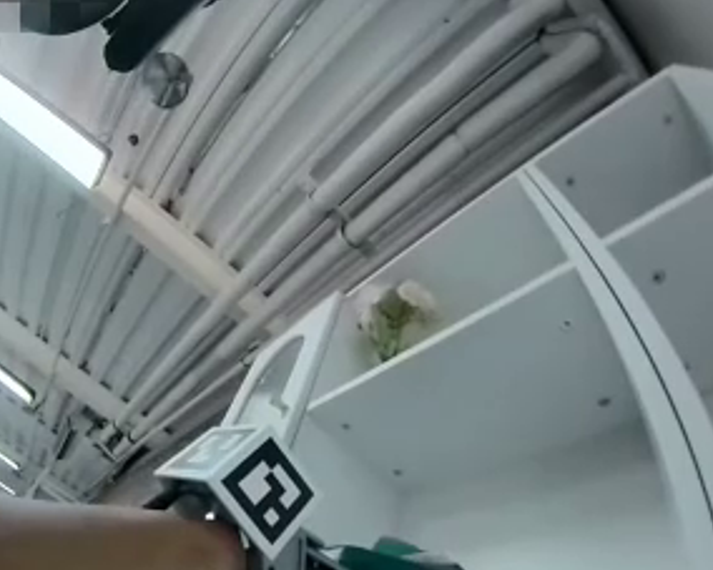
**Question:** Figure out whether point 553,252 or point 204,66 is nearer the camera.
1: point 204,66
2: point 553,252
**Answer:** 2

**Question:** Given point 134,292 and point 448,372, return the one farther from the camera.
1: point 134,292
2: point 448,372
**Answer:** 1

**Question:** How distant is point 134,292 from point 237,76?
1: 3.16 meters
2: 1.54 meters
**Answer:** 2

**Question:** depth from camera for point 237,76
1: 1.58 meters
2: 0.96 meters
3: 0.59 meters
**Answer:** 1

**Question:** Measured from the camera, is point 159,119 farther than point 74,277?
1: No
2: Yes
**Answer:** 1

